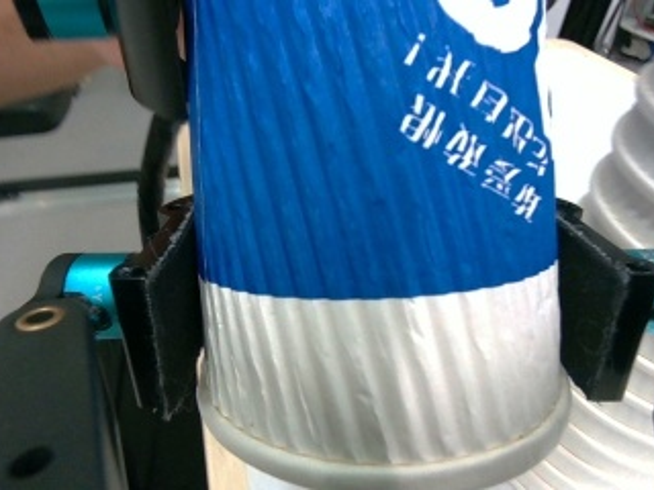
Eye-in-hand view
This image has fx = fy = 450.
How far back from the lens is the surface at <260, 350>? About 75 millimeters from the camera.
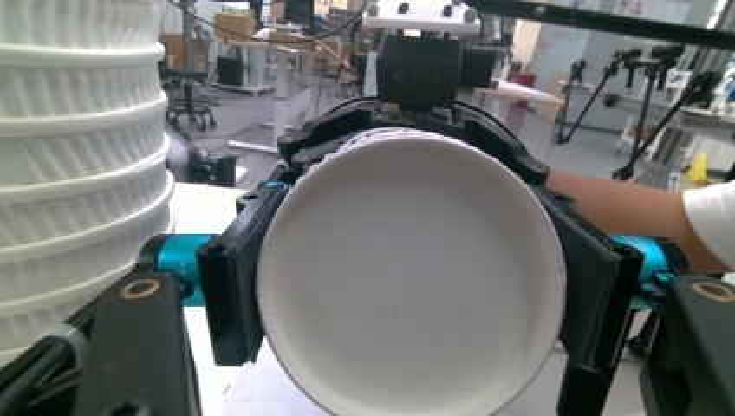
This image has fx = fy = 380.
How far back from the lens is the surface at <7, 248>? About 86 millimeters from the camera.
